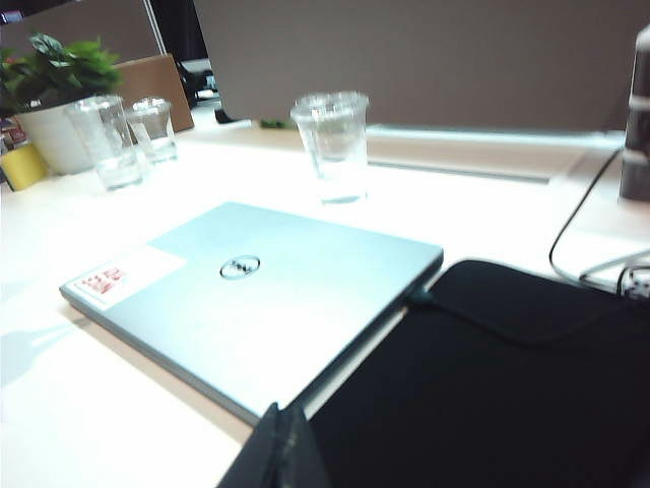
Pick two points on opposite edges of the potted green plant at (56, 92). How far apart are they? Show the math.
True span ~ 24.0 cm
Edge pixels: (47, 162), (63, 46)
Apparent span = sqrt((63 - 47)**2 + (162 - 46)**2) = 117 px
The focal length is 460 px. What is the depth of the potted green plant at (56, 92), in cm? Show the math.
Depth = focal length * true span / apparent span = 460 * 24.0 / 117 = 94.4 cm
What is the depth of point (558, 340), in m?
0.31
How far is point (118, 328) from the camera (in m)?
0.40
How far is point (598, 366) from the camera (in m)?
0.29
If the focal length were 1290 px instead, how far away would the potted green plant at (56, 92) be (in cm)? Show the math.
Depth = focal length * true span / apparent span = 1290 * 24.0 / 117 = 264.6 cm
